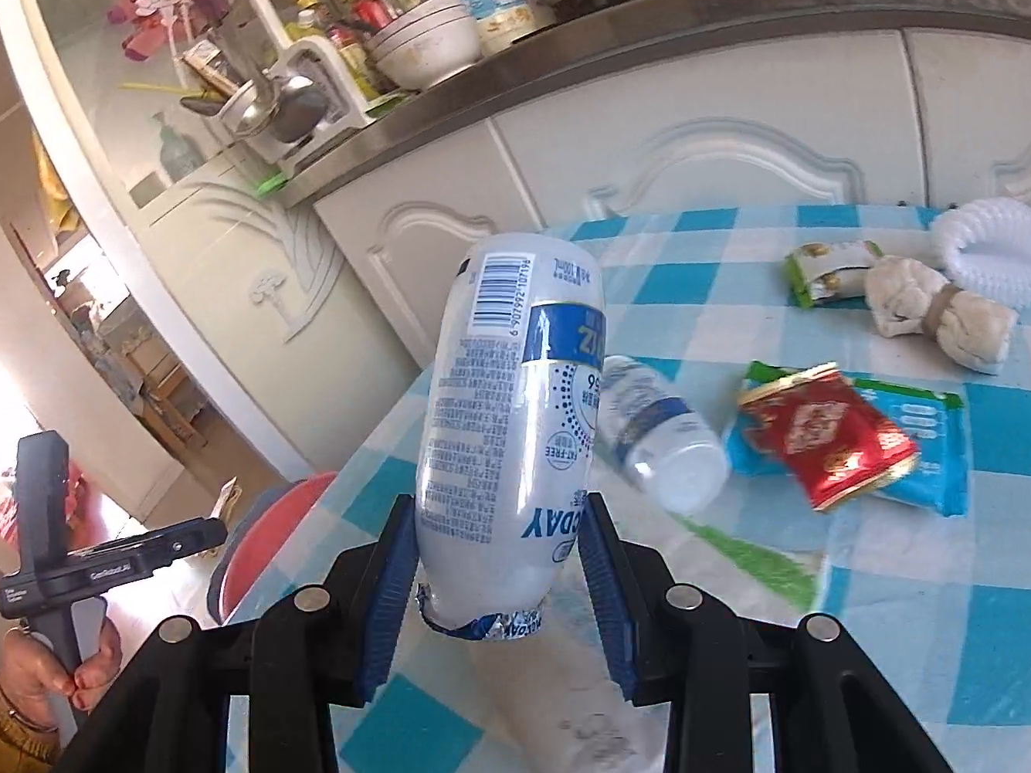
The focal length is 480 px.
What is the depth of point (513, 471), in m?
0.096
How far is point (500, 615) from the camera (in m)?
0.102
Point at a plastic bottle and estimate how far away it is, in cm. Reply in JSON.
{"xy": [666, 450], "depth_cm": 17.1}
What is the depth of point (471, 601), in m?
0.099
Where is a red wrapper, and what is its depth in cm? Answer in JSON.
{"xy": [842, 450], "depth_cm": 13.8}
